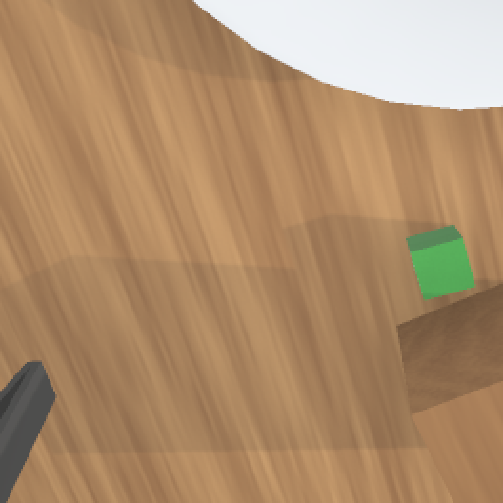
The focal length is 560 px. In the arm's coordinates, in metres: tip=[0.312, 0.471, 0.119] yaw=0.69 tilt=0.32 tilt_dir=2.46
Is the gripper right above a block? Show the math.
Block: pixel (441, 261)
Spot straight below the gripper: (310, 256)
Gap right in the image ≈ 0.043 m
Gap up in the image ≈ 0.003 m
Image right, in the arm's axes = (cos(yaw), sin(yaw)) = (cos(0.69), sin(0.69)) = (0.771, 0.637)
Image up, in the arm's axes = (-sin(yaw), cos(yaw)) = (-0.637, 0.771)
Move = gap right × image right + gap up × image up = 0.043 × (0.771, 0.637) + 0.003 × (-0.637, 0.771) = (0.031, 0.030) m
Goal = tip + move = (0.312, 0.471) + (0.031, 0.030) = (0.343, 0.501) m
Length of the move = √(0.031² + 0.030²) = 0.043 m
Lined up (within 0.02 m)? 0.043 ≥ 0.02, so no
